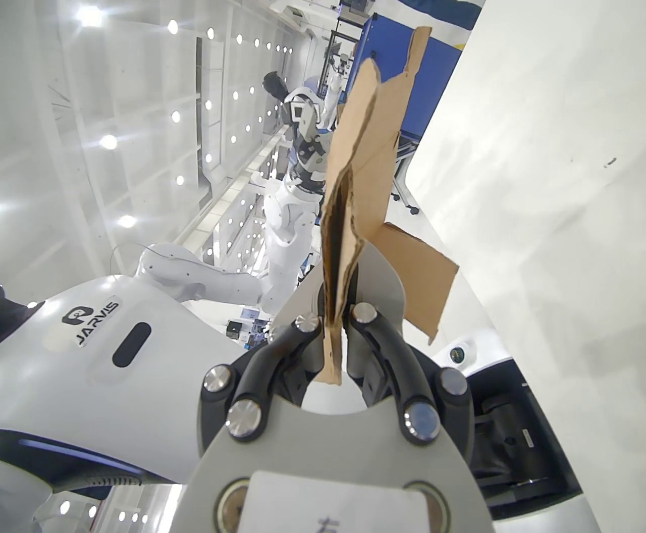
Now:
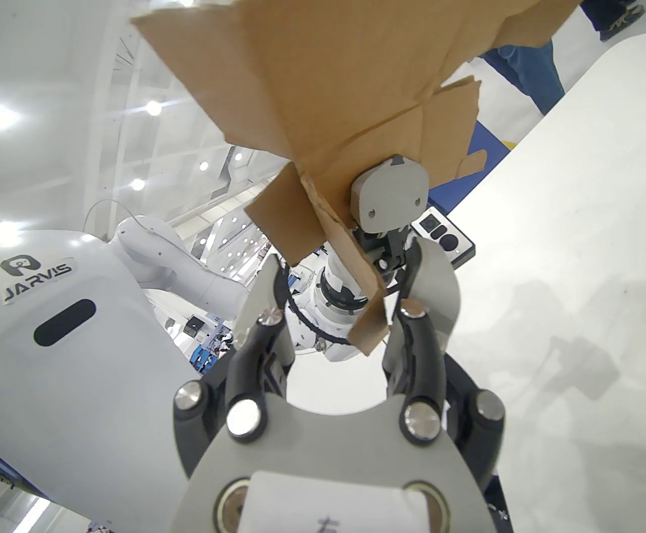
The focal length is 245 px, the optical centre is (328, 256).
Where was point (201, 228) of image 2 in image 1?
[203, 240]
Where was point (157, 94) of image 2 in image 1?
[106, 126]
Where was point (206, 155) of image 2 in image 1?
[177, 169]
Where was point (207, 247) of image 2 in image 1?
[216, 255]
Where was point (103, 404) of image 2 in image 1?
[187, 393]
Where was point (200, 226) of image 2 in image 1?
[201, 239]
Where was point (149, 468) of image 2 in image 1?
hidden
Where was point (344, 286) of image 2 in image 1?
hidden
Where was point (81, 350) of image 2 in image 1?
[153, 360]
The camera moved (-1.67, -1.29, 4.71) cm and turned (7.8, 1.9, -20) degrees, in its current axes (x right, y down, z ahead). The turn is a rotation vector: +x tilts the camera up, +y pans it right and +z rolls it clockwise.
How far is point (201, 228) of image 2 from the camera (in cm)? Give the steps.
Match in image 1: (203, 240)
Lens distortion: small
With the camera's turn undone = (203, 240) rotated by (-7.8, -1.9, 20) degrees = (202, 229)
Parallax in x = 202 − 201 = 1 px, too small to triangulate
Estimated depth ≈ 573.3 cm
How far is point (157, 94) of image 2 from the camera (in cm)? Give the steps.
Match in image 1: (106, 126)
Lens distortion: too large to triangulate
Estimated depth ≈ 365.2 cm
